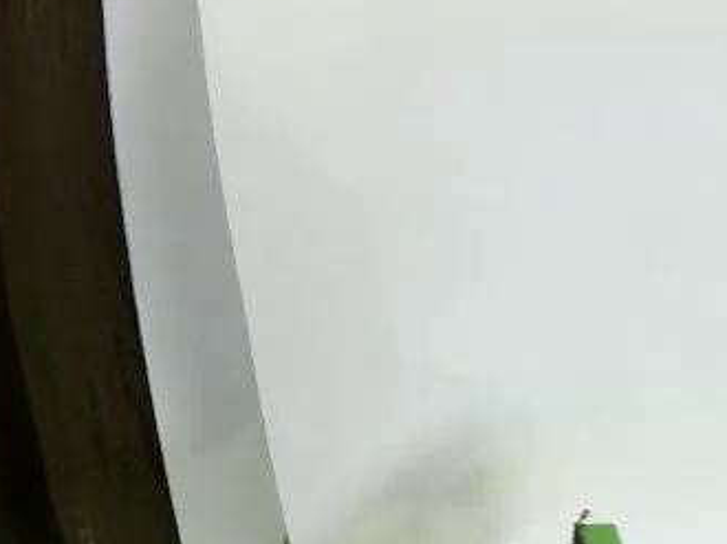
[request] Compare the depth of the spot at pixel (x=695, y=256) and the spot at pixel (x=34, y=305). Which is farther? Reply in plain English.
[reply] Farther: the spot at pixel (x=695, y=256)
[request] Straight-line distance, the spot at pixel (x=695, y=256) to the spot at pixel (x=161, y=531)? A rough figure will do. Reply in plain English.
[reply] My estimate is 137 mm.
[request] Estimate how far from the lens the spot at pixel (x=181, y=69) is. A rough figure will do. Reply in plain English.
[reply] About 133 mm from the camera.
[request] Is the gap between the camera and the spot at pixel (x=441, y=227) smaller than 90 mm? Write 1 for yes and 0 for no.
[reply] 0
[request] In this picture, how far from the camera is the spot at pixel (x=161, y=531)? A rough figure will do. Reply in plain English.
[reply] It's roughly 156 mm from the lens.
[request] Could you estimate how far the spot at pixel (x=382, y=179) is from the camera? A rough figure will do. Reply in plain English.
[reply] It's 144 mm away.
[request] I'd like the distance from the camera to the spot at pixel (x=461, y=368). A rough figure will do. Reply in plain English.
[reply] Approximately 159 mm.
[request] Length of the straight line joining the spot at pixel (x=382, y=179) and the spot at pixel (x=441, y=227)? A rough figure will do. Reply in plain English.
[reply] About 16 mm.
